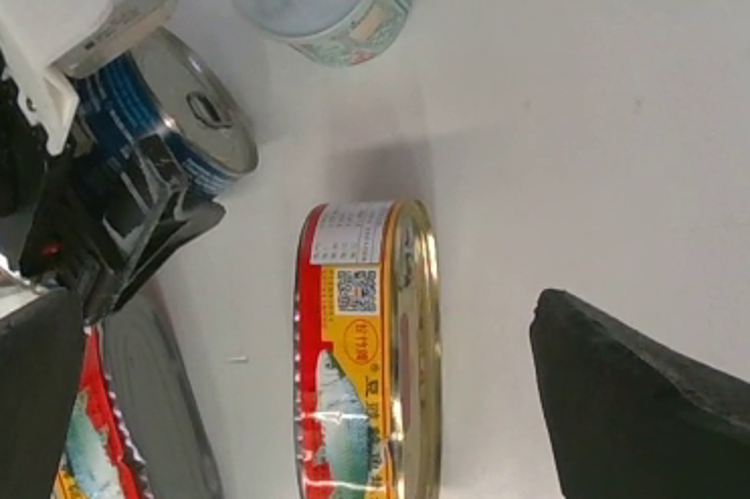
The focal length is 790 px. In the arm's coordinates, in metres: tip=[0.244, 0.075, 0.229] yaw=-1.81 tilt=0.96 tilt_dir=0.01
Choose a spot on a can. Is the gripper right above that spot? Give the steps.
Can: pixel (370, 431)
Spot straight below the gripper: (469, 260)
Error right in the picture ~ -0.029 m
Error up in the picture ~ -0.064 m
Picture right, in the arm's axes = (cos(yaw), sin(yaw)) = (cos(-1.81), sin(-1.81)) = (-0.237, -0.972)
Picture up, in the arm's axes = (-sin(yaw), cos(yaw)) = (0.972, -0.237)
Move = error right * picture right + error up * picture up = -0.029 * (-0.237, -0.972) + (-0.064) * (0.972, -0.237) = (-0.055, 0.043) m
Goal = tip + move = (0.244, 0.075) + (-0.055, 0.043) = (0.189, 0.118) m
Distance to move = sqrt((-0.055)**2 + 0.043**2) = 0.070 m
Lined up (within 0.02 m)? 0.070 >= 0.02, so no
